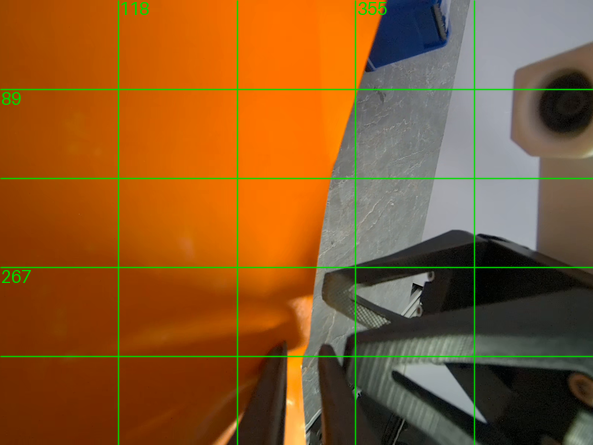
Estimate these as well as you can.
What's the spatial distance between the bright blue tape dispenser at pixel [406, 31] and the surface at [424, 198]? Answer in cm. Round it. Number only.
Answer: 34
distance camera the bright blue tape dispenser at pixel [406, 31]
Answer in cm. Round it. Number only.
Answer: 17
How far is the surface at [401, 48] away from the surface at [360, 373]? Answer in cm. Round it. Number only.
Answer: 20
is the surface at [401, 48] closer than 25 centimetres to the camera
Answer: Yes.
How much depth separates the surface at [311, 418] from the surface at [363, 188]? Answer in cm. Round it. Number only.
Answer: 21
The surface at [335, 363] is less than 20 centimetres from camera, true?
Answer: Yes.
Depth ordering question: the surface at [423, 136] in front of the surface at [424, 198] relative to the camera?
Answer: Yes.
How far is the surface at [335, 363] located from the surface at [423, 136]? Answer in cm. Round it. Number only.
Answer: 38
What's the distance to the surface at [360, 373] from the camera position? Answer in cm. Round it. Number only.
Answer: 8
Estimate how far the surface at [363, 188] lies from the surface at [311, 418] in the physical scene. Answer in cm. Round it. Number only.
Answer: 24
